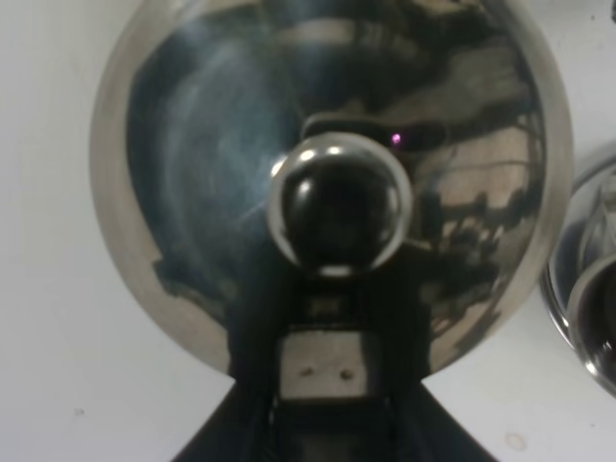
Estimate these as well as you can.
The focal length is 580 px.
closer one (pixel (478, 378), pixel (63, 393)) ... pixel (478, 378)
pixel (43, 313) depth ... 309mm
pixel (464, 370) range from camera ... 276mm
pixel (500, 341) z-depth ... 255mm
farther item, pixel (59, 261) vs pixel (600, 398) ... pixel (59, 261)
